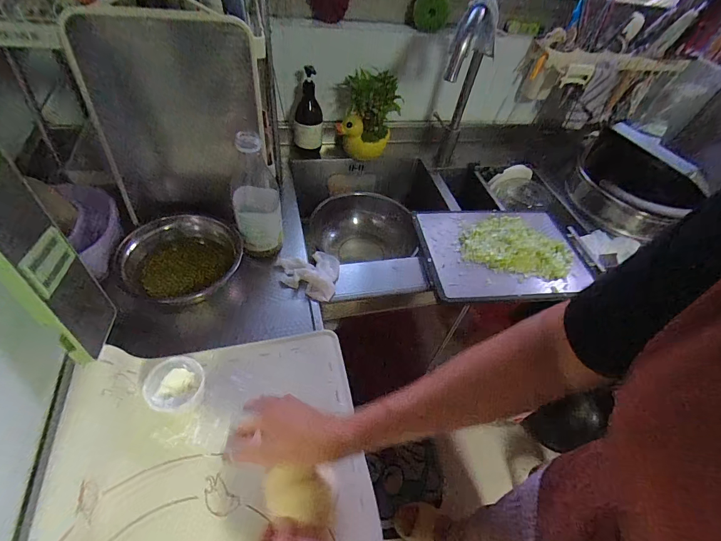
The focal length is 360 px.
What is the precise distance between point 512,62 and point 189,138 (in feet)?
3.15

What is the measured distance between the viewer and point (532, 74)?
41.47 inches

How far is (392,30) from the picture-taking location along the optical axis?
0.86 m

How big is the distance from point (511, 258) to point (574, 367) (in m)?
0.48

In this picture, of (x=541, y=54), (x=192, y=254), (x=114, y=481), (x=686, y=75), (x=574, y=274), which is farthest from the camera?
(x=686, y=75)

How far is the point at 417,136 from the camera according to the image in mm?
1105

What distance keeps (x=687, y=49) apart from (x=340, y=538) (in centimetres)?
157.2

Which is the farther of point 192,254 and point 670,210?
point 670,210

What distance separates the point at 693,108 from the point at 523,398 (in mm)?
1336

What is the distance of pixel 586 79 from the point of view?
99.7cm

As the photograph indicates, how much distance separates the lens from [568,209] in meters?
0.97

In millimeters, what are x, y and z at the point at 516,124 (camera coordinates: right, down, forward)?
(508, -476, 1161)

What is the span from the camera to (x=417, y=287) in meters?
0.74

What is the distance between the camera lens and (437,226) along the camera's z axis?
33.39 inches

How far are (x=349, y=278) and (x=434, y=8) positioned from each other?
2.356 ft

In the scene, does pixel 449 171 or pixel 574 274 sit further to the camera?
pixel 449 171

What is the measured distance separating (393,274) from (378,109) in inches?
19.03

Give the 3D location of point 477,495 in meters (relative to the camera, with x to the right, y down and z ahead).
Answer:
(0.393, 0.752, 1.191)

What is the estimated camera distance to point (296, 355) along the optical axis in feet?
1.99

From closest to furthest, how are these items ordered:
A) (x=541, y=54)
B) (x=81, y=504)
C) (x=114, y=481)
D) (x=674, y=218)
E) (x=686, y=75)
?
(x=81, y=504), (x=114, y=481), (x=674, y=218), (x=541, y=54), (x=686, y=75)

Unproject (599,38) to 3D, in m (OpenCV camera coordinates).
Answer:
(0.682, -0.663, 1.018)

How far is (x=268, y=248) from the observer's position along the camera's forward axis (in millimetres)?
721

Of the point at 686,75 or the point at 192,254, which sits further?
the point at 686,75
